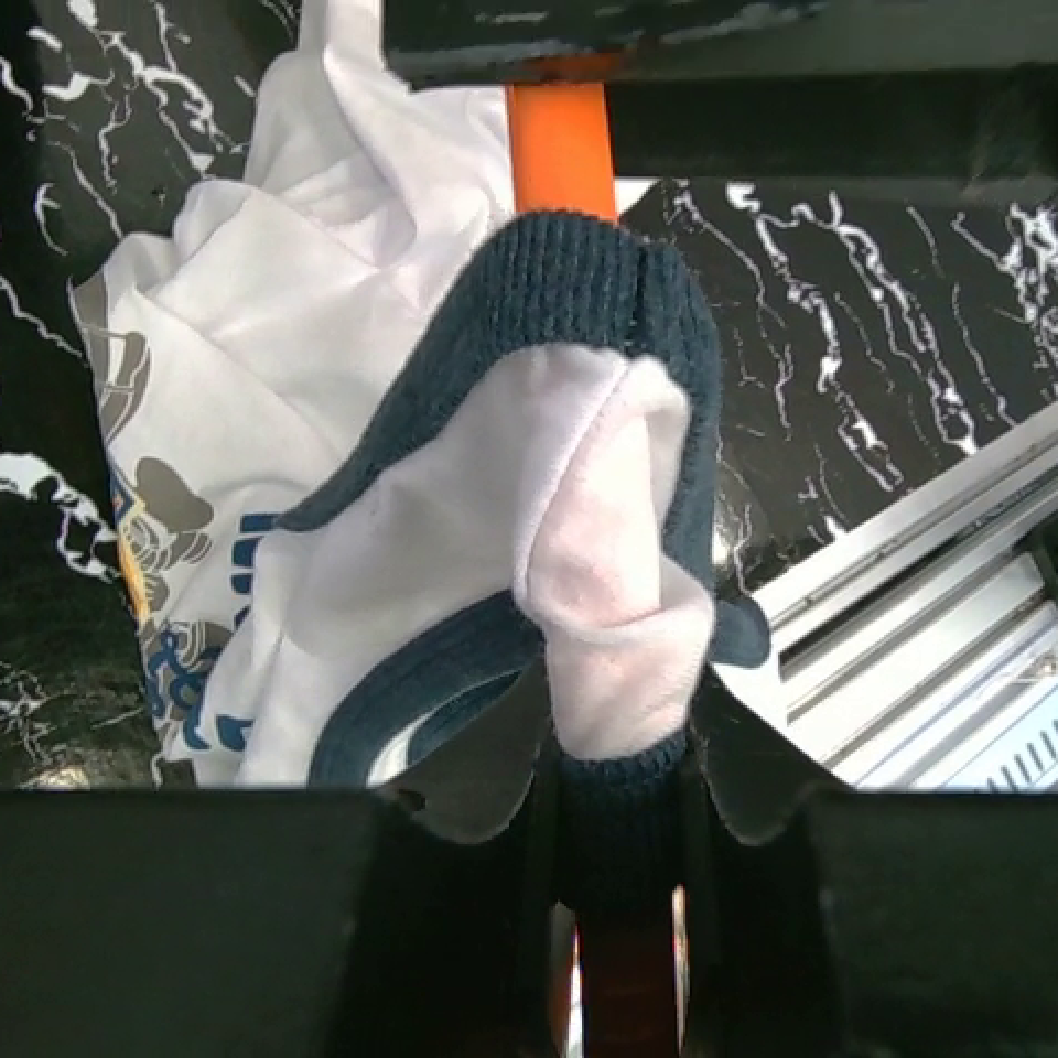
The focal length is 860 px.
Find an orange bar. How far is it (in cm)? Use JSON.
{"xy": [560, 148], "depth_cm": 9.2}
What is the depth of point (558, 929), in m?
0.085
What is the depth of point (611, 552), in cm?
8.5
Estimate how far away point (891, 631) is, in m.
0.433
